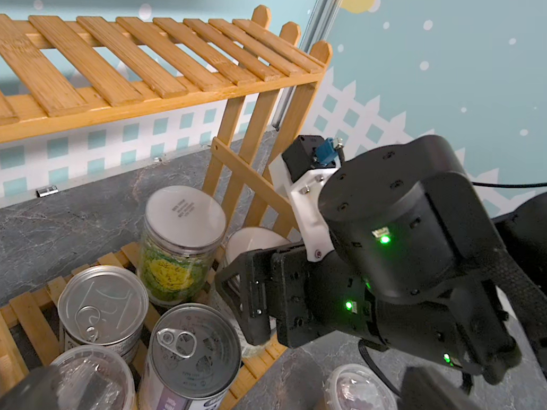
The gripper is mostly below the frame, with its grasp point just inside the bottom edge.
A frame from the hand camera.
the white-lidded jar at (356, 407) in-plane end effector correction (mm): right by 122; down by 233
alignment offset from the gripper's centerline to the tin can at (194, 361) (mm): left by 25; down by 149
